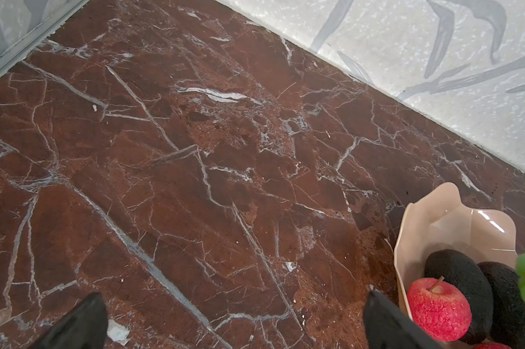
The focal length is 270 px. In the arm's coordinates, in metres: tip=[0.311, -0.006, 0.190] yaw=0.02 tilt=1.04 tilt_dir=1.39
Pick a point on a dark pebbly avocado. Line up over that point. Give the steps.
Dark pebbly avocado: pixel (447, 263)
Going straight down, the gripper lands at: (166, 322)
Error right in the image: about 0.317 m
Error up in the image: about 0.056 m
Image right, in the arm's axes = (cos(yaw), sin(yaw)) = (cos(0.02), sin(0.02)) = (1.000, 0.020)
Image up, in the arm's axes = (-sin(yaw), cos(yaw)) = (-0.020, 1.000)
Move = error right * image right + error up * image up = 0.317 * (1.000, 0.020) + 0.056 * (-0.020, 1.000) = (0.316, 0.062) m
Goal = tip + move = (0.311, -0.006) + (0.316, 0.062) = (0.627, 0.056) m
Length of the move = sqrt(0.316^2 + 0.062^2) = 0.322 m
Already lined up (within 0.02 m)? 0.322 >= 0.02, so no
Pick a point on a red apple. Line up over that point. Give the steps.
Red apple: pixel (439, 306)
Going straight down, the gripper lands at: (166, 322)
Error right in the image: about 0.265 m
Error up in the image: about 0.012 m
Image right, in the arm's axes = (cos(yaw), sin(yaw)) = (cos(0.02), sin(0.02)) = (1.000, 0.020)
Image up, in the arm's axes = (-sin(yaw), cos(yaw)) = (-0.020, 1.000)
Move = error right * image right + error up * image up = 0.265 * (1.000, 0.020) + 0.012 * (-0.020, 1.000) = (0.265, 0.017) m
Goal = tip + move = (0.311, -0.006) + (0.265, 0.017) = (0.576, 0.011) m
Length of the move = sqrt(0.265^2 + 0.017^2) = 0.266 m
Already lined up (within 0.02 m)? 0.266 >= 0.02, so no
